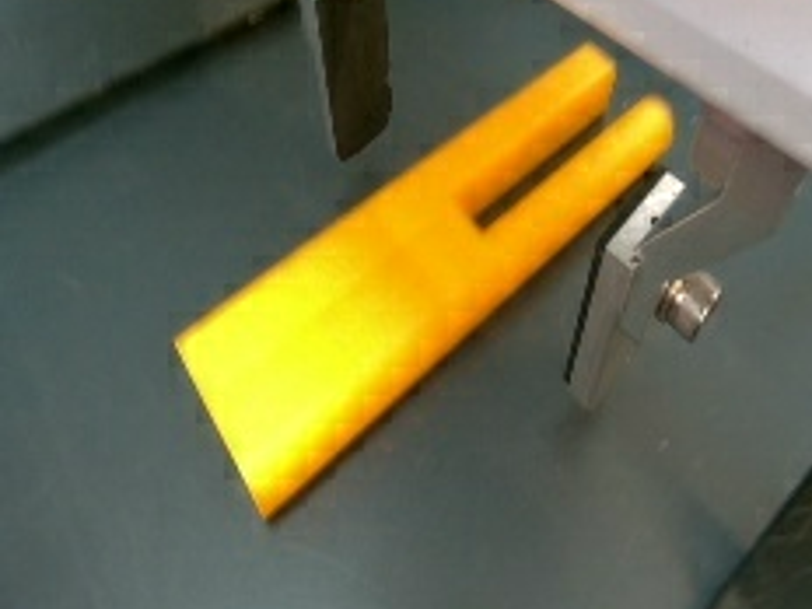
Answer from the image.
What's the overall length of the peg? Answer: 148 mm
